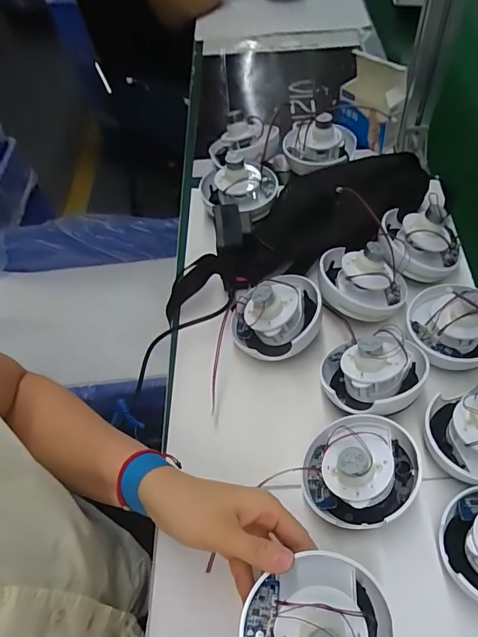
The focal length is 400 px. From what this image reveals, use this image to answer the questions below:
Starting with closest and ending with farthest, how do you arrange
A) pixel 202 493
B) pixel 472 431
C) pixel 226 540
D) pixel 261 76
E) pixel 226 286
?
pixel 226 540, pixel 202 493, pixel 472 431, pixel 226 286, pixel 261 76

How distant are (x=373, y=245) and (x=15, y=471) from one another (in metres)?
0.40

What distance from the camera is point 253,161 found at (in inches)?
24.75

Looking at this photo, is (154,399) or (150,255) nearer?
(154,399)

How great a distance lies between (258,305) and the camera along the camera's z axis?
17.41 inches

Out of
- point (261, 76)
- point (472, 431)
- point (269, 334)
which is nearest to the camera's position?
point (472, 431)

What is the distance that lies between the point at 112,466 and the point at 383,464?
0.23 meters

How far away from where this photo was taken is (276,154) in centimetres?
71.7

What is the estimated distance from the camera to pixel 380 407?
36.0cm

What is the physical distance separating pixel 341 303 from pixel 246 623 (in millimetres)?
338

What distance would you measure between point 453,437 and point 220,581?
259 mm

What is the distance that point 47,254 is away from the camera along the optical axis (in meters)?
0.94

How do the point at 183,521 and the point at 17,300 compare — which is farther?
the point at 17,300

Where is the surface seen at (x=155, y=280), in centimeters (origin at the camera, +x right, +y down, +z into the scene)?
(-17.1, -6.3, 94.5)

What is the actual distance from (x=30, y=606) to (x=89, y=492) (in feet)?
0.40

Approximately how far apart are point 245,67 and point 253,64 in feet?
0.06

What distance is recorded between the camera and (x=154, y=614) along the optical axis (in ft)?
1.01

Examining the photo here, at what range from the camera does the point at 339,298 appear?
456 millimetres

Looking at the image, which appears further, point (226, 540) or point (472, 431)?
point (472, 431)

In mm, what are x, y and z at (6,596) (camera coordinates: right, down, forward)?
(-132, 158, 209)

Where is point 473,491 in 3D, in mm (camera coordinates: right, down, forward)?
(212, 153, 310)

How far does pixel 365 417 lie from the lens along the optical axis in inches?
14.22

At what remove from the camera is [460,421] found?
0.34m
